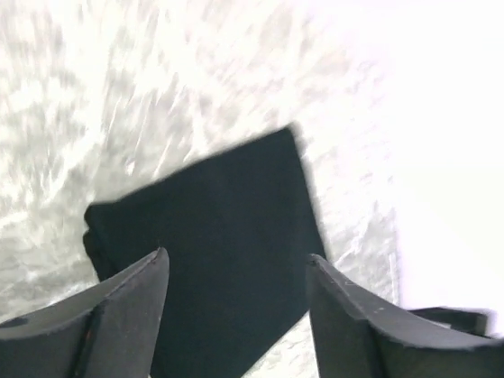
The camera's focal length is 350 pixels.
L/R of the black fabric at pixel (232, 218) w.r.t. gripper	left
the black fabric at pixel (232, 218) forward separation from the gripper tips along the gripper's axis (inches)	6.9
